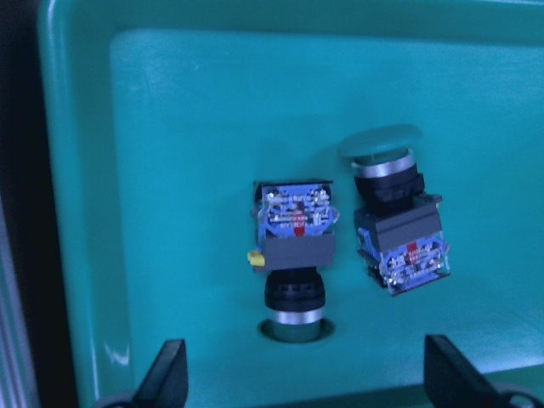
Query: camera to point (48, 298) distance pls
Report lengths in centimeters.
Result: 17.1
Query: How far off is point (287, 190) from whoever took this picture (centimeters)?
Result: 17.0
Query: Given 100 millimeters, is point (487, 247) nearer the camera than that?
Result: no
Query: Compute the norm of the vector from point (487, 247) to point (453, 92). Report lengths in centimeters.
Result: 9.1
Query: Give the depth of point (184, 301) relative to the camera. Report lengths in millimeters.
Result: 200
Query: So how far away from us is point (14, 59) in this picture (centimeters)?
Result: 16.8
